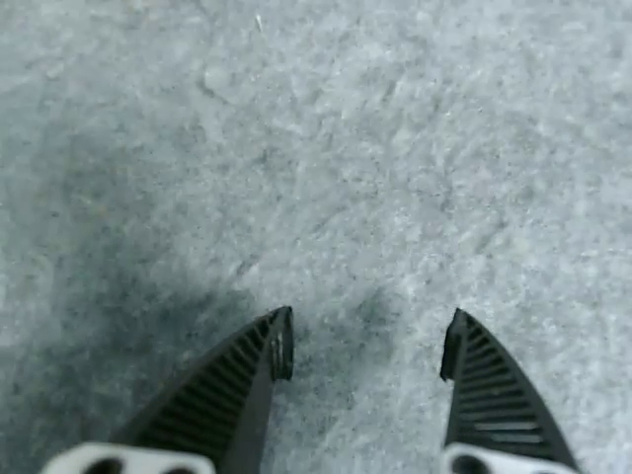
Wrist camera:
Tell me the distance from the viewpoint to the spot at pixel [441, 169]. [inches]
Around 6 in.
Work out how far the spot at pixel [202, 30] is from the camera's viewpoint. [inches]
The depth is 7 in.
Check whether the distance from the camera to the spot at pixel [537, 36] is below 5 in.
No
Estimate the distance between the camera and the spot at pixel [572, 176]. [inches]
Roughly 6 in.
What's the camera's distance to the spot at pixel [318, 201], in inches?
It's 6 in away.
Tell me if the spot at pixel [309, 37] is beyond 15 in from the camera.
No
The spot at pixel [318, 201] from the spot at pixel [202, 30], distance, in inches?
I'd say 4 in.
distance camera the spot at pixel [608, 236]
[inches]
Looks like 6 in.
